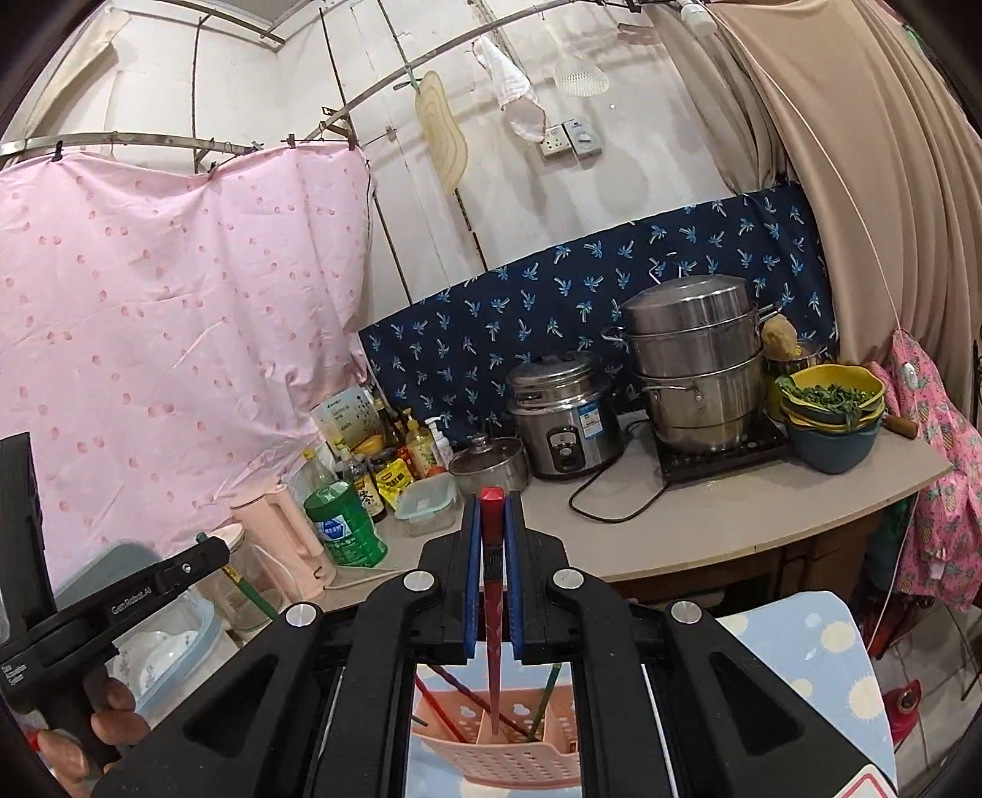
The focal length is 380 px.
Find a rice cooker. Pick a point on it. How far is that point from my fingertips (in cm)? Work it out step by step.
Where the fingertips would meet: pixel (496, 517), depth ≈ 12.9 cm
Rice cooker: pixel (560, 406), depth ≈ 80.5 cm
Forward = object depth − fingertip depth = 80.5 − 12.9 = 67.6 cm
Right of the fingertips ≈ 14.1 cm
Down from the fingertips ≈ -5.0 cm
Total distance = √(forward² + right² + down²) = √(67.6² + 14.1² + (-5.0)²) = 69.2 cm
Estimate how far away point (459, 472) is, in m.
0.86
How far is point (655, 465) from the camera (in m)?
0.79
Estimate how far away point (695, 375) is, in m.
0.61
